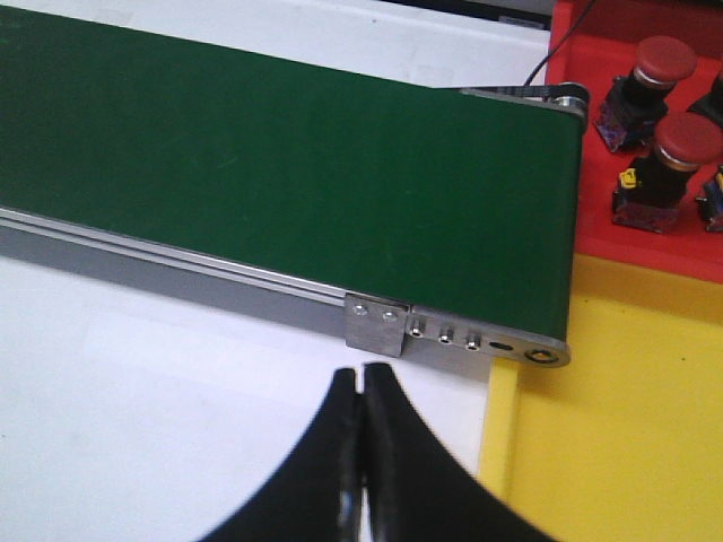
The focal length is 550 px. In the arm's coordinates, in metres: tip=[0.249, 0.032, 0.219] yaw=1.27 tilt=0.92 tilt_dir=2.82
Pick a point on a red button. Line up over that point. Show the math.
Red button: pixel (689, 136)
Where the gripper would land: (362, 532)
Gap right in the image ≈ 0.191 m
Gap up in the image ≈ 0.195 m
Image right, in the arm's axes = (cos(yaw), sin(yaw)) = (cos(1.27), sin(1.27)) = (0.296, 0.955)
Image up, in the arm's axes = (-sin(yaw), cos(yaw)) = (-0.955, 0.296)
Move = gap right · image right + gap up · image up = 0.191 · (0.296, 0.955) + 0.195 · (-0.955, 0.296) = (-0.130, 0.240) m
New position = tip + move = (0.249, 0.032) + (-0.130, 0.240) = (0.119, 0.272) m
Length of the move = √((-0.130)² + 0.240²) = 0.273 m
Lined up already (within 0.02 m)? 0.273 ≥ 0.02, so no
